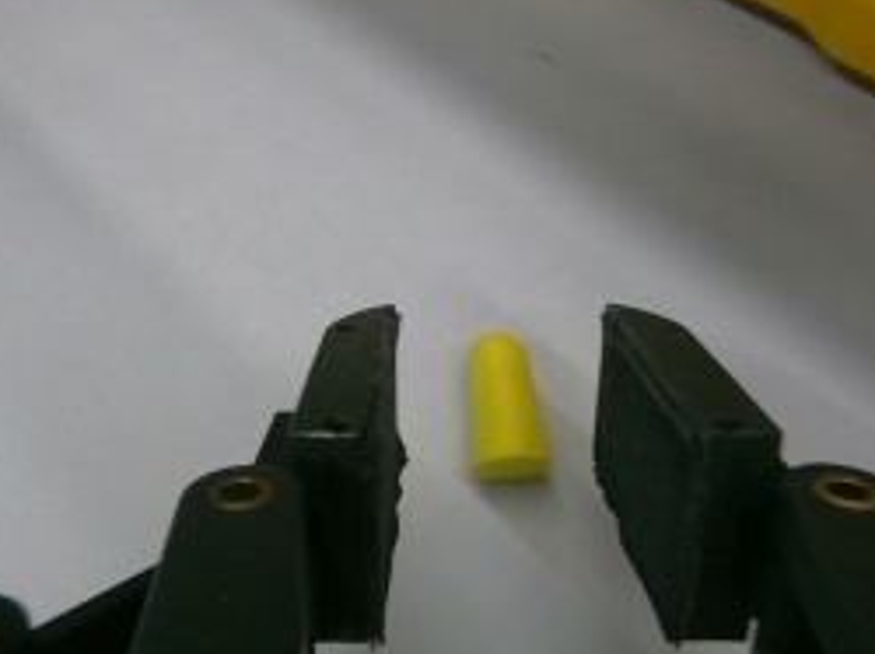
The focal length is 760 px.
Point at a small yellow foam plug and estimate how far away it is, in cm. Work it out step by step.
Position in the image: (505, 407)
Endpoints: (505, 333), (511, 480)
Apparent span = √((511 − 505)² + (480 − 333)²) = 147 px
Physical span ≈ 2.4 cm
Distance = focal length × physical span ÷ apparent span = 760 × 2.4 ÷ 147 = 12.4 cm
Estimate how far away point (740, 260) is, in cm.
13.8
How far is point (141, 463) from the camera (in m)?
0.13
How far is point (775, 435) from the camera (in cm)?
7.2
